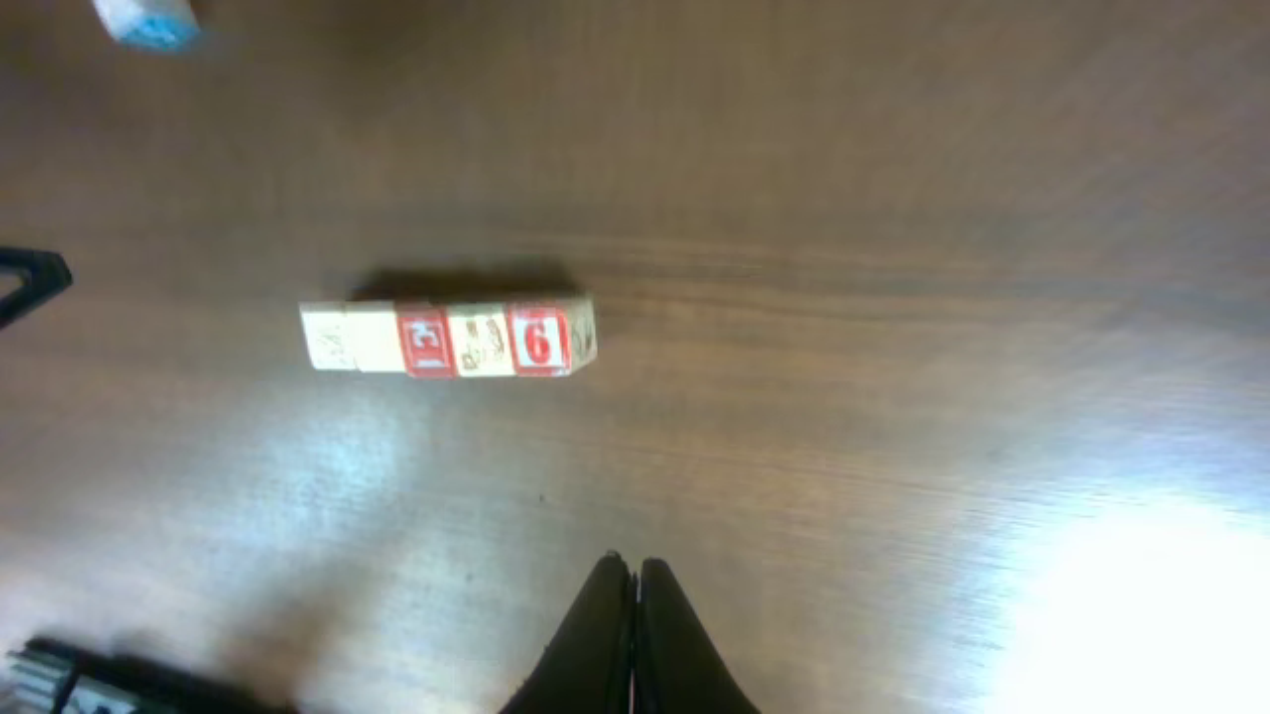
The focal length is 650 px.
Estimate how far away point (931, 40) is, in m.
0.23
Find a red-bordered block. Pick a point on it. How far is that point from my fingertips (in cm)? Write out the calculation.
Where the fingertips would meet: pixel (628, 591), depth ≈ 9.5 cm
Red-bordered block: pixel (421, 320), depth ≈ 30.6 cm
Forward = object depth - fingertip depth = 30.6 - 9.5 = 21.1 cm
Right of the fingertips ≈ -9.8 cm
Down from the fingertips ≈ -5.1 cm
Straight-line distance = sqrt(forward^2 + right^2 + down^2) = sqrt(21.1^2 + (-9.8)^2 + (-5.1)^2) = 23.8 cm
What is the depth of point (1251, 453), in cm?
23.0
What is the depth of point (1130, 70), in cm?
21.6
